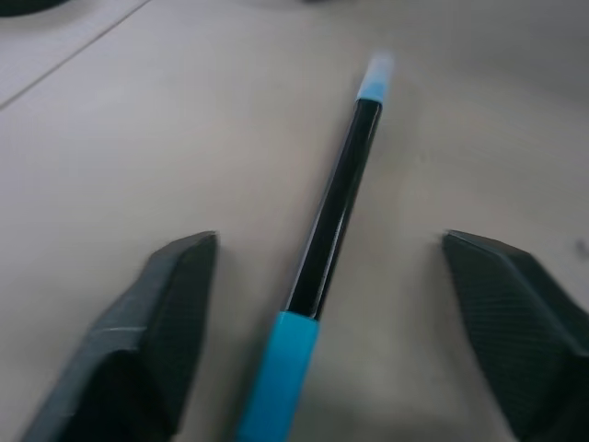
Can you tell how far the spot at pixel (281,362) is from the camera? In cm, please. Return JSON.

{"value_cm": 8.0}

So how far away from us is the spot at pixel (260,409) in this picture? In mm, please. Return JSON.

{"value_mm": 75}

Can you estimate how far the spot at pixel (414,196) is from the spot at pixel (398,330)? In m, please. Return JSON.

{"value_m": 0.042}

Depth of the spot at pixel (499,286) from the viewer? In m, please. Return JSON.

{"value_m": 0.074}

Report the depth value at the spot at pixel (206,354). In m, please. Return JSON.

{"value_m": 0.088}

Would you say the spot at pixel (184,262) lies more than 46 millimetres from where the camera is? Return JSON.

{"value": true}

